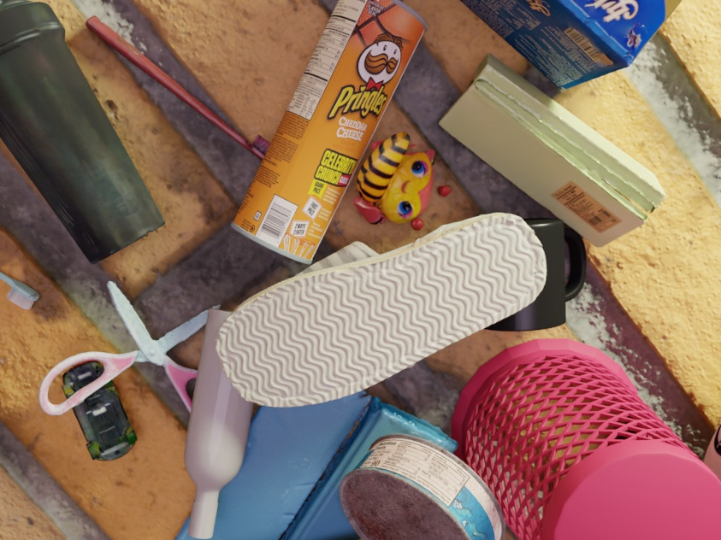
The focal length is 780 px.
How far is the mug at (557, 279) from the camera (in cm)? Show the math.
Opposite edges: (559, 219), (520, 331)
True size ≈ 10.2 cm
Size in the image = √((559 - 520)² + (331 - 219)²) = 119 px
Depth = focal length · true size / size in the image = 780 · 10.2 / 119 = 66.9 cm
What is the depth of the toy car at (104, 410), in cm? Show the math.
Opposite edges: (79, 364), (118, 457)
True size ≈ 8.9 cm
Size in the image = √((118 - 79)² + (457 - 364)²) = 101 px
Depth = focal length · true size / size in the image = 780 · 8.9 / 101 = 68.7 cm
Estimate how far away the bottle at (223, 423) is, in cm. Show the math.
Opposite edges: (229, 311), (195, 538)
True size ≈ 19.8 cm
Size in the image = √((229 - 195)² + (538 - 311)²) = 230 px
Depth = focal length · true size / size in the image = 780 · 19.8 / 230 = 67.1 cm
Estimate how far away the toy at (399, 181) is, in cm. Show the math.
Opposite edges: (404, 132), (388, 220)
True size ≈ 7.6 cm
Size in the image = √((404 - 388)² + (220 - 132)²) = 89 px
Depth = focal length · true size / size in the image = 780 · 7.6 / 89 = 66.6 cm
